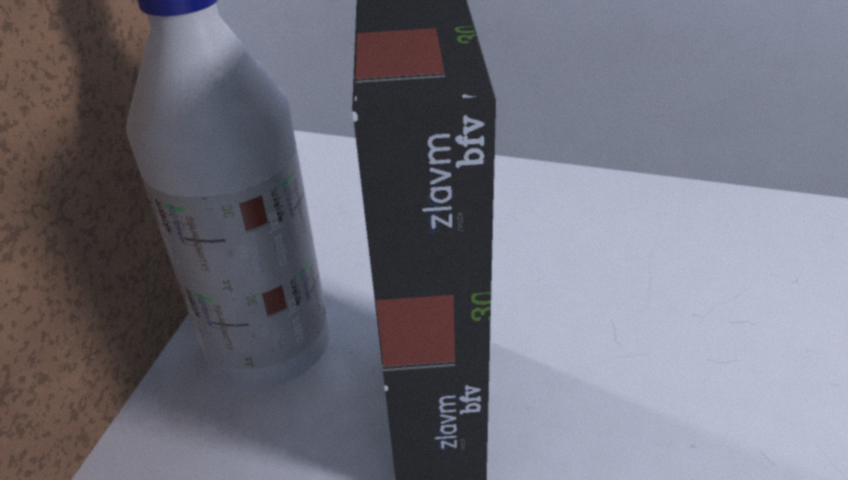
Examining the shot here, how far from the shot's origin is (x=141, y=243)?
1.169ft

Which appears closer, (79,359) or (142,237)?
(79,359)

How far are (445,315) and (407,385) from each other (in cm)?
3.9

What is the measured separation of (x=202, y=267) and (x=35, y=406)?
88 millimetres

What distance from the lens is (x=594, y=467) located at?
0.320 metres

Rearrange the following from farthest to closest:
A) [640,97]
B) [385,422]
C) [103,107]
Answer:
[640,97] → [385,422] → [103,107]

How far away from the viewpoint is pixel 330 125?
822mm

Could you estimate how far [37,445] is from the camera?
0.302 m

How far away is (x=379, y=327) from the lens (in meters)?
0.248

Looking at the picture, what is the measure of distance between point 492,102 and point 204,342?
22.2 cm

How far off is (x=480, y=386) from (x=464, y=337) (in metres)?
0.028

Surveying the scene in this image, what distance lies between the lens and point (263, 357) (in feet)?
1.149

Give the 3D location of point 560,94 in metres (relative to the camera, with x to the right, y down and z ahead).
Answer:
(0.137, -0.146, 0.715)

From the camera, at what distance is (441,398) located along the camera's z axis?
27.4cm

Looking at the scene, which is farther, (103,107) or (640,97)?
(640,97)

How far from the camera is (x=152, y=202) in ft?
1.002

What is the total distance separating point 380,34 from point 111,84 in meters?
0.154

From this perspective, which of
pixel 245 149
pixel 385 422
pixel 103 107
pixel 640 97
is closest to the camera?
pixel 245 149

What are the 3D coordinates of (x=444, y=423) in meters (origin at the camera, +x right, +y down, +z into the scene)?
(0.008, 0.073, 0.284)

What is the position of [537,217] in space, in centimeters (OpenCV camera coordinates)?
(7.4, -1.5, 46.6)

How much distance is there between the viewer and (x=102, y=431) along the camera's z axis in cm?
34.4

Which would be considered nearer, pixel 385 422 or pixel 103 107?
pixel 103 107
